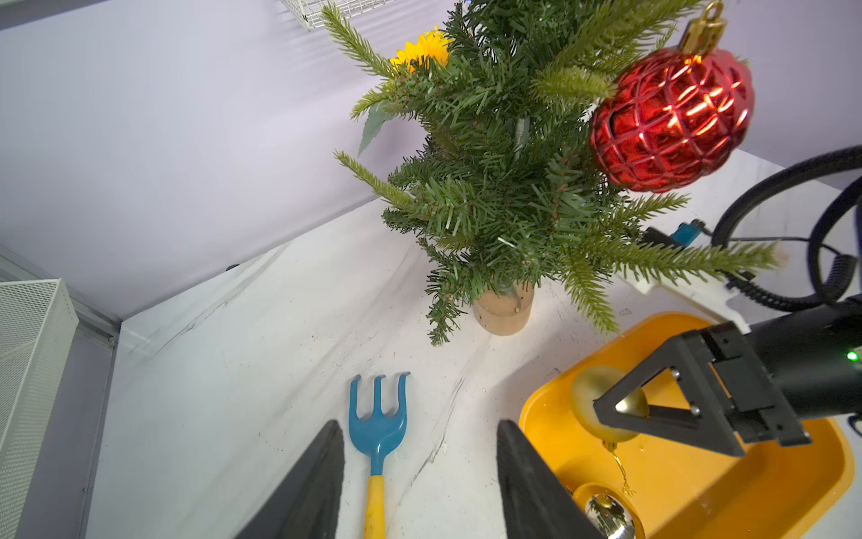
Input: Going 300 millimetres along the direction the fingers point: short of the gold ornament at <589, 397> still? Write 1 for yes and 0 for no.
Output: 0
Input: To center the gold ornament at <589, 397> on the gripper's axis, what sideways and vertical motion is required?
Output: Right: 14.0 centimetres, down: 12.1 centimetres
